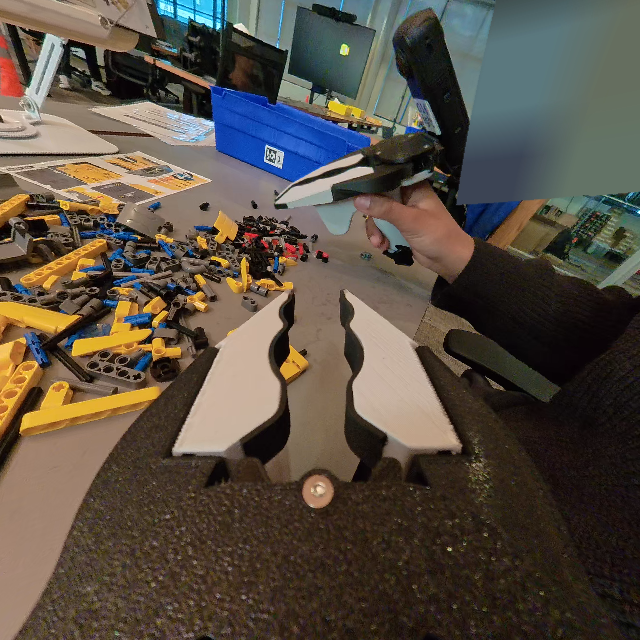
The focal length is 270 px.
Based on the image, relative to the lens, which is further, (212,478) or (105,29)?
(105,29)

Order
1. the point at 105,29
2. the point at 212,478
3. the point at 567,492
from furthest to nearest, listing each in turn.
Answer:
the point at 105,29 > the point at 567,492 > the point at 212,478

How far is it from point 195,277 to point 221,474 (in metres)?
0.202

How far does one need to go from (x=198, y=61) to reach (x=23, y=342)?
8.782 ft

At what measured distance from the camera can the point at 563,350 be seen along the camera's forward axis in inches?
11.43

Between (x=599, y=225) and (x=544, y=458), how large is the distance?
6.285 m

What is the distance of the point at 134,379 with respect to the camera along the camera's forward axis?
0.151m

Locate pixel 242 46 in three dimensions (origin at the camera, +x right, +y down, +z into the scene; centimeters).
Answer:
(-47.1, -165.8, 162.6)

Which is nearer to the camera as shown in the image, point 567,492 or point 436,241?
point 567,492

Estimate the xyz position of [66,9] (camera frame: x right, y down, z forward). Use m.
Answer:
(-0.264, -0.323, 0.280)

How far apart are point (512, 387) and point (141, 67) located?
436.4cm

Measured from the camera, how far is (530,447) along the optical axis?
0.647 ft

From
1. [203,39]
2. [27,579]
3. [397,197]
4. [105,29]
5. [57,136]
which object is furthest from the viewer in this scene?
[203,39]

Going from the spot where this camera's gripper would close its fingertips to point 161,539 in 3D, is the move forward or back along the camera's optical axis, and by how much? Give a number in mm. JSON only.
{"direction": "back", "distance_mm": 107}

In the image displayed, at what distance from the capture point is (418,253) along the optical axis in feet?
0.982

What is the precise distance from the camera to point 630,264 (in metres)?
2.822

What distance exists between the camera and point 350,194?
25.0 cm

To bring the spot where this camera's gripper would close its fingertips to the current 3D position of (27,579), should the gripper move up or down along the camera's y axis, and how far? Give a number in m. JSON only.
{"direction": "down", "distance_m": 0.106}

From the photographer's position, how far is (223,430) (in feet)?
0.220

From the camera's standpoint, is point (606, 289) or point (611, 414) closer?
point (611, 414)

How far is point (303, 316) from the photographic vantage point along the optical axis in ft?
0.802

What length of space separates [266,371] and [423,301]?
0.946ft

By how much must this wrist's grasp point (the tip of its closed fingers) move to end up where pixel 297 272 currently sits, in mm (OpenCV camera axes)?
(-25, -38, 144)

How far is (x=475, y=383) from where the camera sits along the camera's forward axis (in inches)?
14.35

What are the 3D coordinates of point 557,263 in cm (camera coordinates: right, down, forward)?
(339.6, -80.2, 383.4)

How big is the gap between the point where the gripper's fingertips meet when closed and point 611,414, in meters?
0.205

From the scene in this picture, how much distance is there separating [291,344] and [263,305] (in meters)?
0.049
